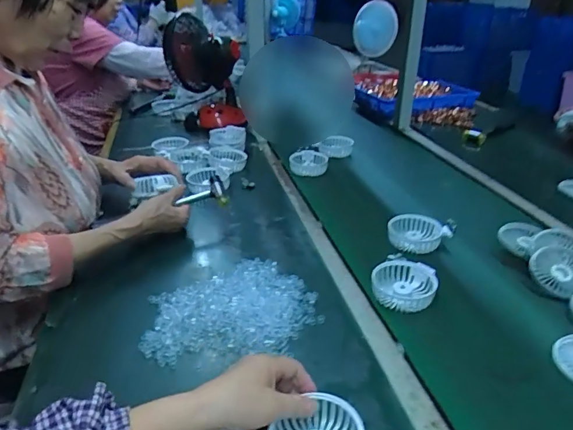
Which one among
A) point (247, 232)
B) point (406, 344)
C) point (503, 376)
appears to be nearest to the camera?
point (503, 376)

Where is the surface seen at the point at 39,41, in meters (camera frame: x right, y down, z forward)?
(-0.366, -0.256, 0.657)

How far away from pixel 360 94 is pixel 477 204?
0.789 meters

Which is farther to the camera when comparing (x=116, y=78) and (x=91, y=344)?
(x=116, y=78)

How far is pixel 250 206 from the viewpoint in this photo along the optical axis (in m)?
0.910

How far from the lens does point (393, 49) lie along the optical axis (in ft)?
7.394

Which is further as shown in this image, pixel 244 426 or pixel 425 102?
pixel 425 102

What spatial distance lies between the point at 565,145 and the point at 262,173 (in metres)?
0.968

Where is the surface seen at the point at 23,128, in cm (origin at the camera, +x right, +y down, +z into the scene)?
(-40.4, -13.3, 68.1)

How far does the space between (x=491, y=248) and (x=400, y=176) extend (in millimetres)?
426

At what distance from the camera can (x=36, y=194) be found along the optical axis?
2.223 ft

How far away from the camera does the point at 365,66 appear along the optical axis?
7.839 feet

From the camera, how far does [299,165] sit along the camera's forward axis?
1.083 metres

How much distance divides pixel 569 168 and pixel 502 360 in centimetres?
102.3

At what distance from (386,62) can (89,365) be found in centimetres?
212.0

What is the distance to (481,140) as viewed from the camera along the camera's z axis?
1.308m

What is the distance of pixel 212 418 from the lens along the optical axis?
390 millimetres

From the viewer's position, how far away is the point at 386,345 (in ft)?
1.866

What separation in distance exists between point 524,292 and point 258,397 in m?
0.477

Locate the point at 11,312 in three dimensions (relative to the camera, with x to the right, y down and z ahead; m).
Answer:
(-0.456, 0.162, 0.738)

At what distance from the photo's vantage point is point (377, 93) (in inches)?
64.29

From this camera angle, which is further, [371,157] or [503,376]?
[371,157]

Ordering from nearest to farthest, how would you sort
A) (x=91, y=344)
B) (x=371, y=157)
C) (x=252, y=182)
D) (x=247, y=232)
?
1. (x=91, y=344)
2. (x=247, y=232)
3. (x=252, y=182)
4. (x=371, y=157)
